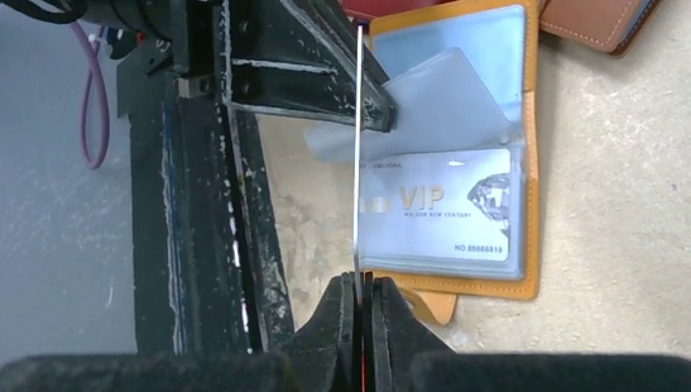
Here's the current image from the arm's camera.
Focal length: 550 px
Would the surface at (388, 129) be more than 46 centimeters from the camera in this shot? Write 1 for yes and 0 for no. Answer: 0
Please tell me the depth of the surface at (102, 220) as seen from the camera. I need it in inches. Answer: Approximately 19.6 inches
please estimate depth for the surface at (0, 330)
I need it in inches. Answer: Approximately 22.1 inches
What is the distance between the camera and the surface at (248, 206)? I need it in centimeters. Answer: Approximately 39.8 centimeters
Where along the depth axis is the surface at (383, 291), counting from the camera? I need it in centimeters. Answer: Approximately 12.6 centimeters
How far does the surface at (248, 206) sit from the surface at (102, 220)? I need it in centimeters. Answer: Approximately 17.6 centimeters
